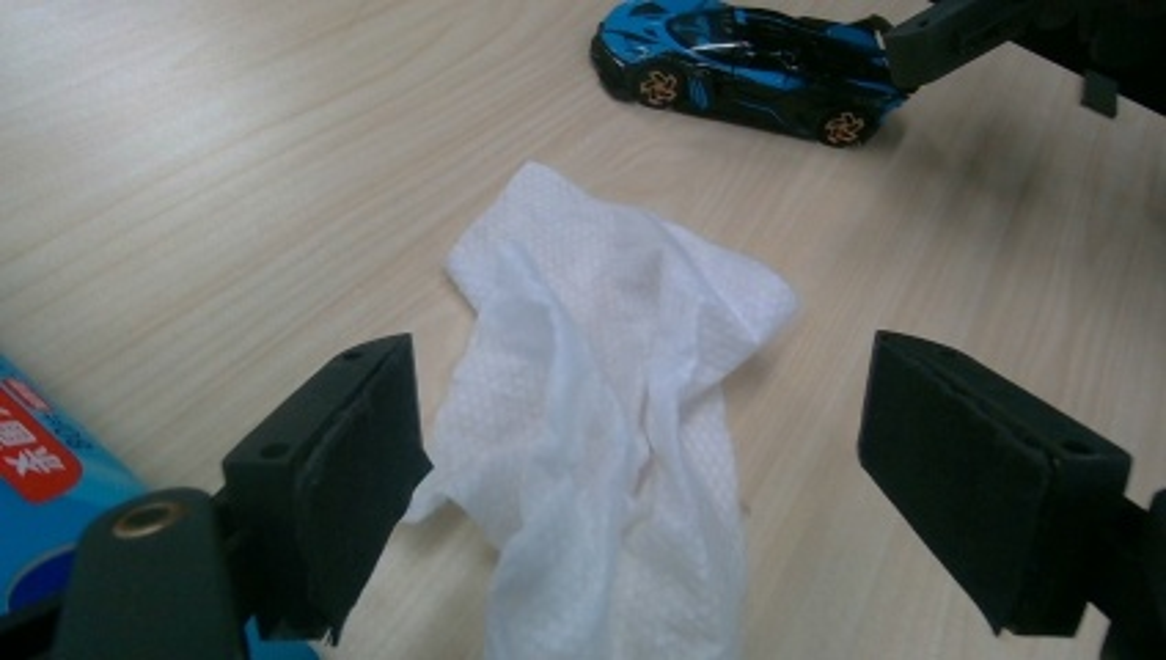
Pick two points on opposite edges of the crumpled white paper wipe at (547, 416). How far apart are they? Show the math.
True span ≈ 8.9 cm
Edges: (447, 400), (729, 446)
Apparent span = √((729 − 447)² + (446 − 400)²) = 286 px
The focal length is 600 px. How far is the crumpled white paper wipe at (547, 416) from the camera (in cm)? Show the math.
Depth = focal length × true span ÷ apparent span = 600 × 8.9 ÷ 286 = 18.7 cm
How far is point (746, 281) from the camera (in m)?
0.207
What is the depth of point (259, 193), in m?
0.211
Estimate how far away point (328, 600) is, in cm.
6.8
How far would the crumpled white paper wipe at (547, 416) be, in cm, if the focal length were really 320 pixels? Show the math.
Depth = focal length × true span ÷ apparent span = 320 × 8.9 ÷ 286 = 10.0 cm
